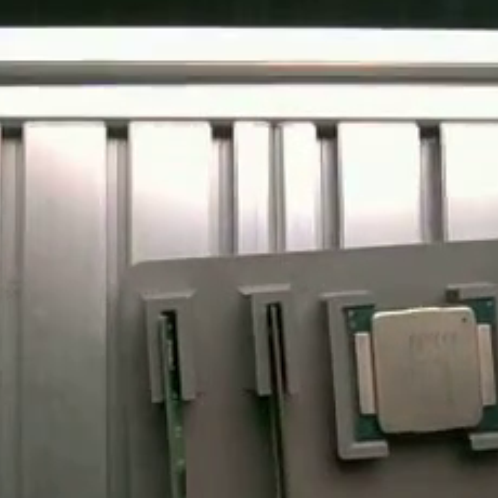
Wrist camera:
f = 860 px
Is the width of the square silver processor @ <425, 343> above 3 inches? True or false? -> False
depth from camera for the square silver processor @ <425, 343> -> About 0.301 metres
